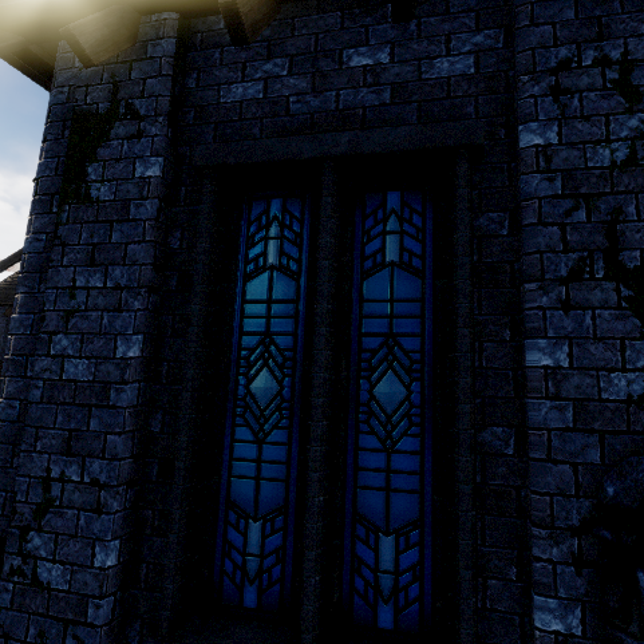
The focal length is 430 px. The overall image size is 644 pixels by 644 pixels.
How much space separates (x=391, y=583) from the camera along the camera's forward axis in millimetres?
2995

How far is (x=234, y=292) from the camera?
3.65 meters

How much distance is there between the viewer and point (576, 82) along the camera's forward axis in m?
2.71

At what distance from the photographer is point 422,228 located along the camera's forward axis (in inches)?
128

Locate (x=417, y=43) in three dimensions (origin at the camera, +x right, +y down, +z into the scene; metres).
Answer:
(0.77, -2.26, 3.33)

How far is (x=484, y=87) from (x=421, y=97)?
0.48 meters

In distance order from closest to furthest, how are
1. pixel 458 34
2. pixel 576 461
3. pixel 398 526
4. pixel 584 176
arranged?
pixel 576 461 < pixel 584 176 < pixel 398 526 < pixel 458 34

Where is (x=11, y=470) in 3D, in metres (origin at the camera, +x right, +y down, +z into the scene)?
(-2.58, 1.24, 3.91)

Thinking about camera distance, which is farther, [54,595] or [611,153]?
[54,595]

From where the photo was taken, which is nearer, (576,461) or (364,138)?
(576,461)

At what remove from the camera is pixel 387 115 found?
10.9 ft

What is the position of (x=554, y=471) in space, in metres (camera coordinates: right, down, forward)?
(1.40, 0.90, 2.48)

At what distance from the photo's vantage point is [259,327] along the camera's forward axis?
11.6 feet

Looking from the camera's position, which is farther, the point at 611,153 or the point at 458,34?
the point at 458,34

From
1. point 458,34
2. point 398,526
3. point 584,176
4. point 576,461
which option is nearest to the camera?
point 576,461

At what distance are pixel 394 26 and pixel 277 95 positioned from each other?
3.68ft

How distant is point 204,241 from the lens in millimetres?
3538

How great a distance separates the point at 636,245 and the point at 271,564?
3.33 metres

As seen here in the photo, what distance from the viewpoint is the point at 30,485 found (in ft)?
11.8

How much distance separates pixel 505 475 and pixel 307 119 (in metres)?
3.10

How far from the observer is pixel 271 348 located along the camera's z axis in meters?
3.49

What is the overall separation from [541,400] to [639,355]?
632mm

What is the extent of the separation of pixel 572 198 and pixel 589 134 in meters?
0.46
